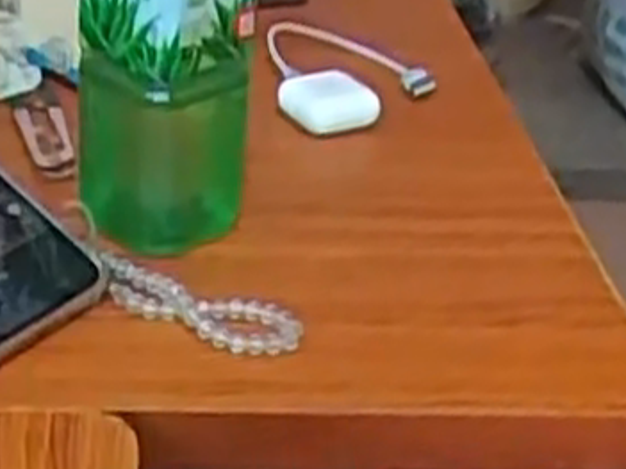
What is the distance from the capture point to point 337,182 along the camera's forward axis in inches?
24.65

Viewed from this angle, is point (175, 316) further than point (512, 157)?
No

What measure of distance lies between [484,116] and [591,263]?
13.1 centimetres

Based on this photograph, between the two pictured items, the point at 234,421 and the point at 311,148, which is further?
the point at 311,148

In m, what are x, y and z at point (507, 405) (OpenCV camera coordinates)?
(0.070, 0.062, 0.492)

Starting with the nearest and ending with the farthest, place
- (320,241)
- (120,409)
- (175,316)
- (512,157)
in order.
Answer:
(120,409) → (175,316) → (320,241) → (512,157)

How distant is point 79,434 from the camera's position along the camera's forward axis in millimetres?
451

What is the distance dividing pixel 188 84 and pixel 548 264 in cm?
17.5

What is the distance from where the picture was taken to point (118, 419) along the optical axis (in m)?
0.460

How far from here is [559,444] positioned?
19.76 inches

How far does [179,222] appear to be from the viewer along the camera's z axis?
0.566 meters

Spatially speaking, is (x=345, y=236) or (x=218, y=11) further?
(x=345, y=236)

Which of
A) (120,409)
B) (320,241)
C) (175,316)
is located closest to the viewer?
(120,409)

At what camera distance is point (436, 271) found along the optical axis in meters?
0.567

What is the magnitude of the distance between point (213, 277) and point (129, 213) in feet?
0.147

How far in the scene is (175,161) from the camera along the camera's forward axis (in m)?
0.543

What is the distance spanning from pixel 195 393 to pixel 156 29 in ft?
0.448

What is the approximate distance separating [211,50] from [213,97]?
0.080 ft

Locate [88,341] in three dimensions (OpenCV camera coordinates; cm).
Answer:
(-8.5, 4.1, 49.9)

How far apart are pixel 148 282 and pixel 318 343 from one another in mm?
71

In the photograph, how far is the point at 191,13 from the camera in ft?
1.624

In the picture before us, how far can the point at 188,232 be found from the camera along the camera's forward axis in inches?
22.47

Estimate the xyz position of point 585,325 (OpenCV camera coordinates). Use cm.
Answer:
(10.8, 3.6, 54.4)
